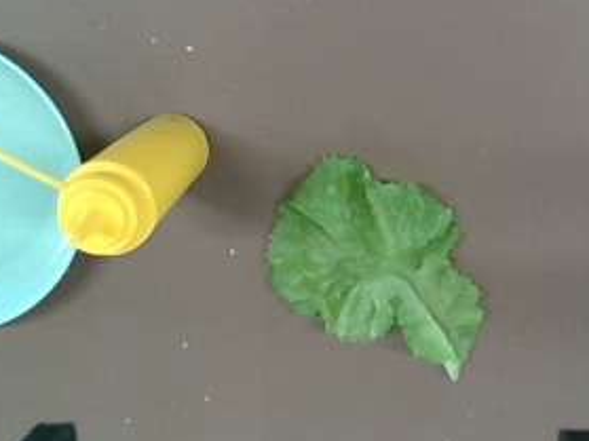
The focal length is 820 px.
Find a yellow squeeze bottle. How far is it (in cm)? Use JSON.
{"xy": [117, 195], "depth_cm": 38.3}
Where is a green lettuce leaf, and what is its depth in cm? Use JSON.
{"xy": [357, 252], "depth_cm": 53.4}
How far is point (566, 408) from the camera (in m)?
0.564
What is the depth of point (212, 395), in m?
0.565
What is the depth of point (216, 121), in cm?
52.5
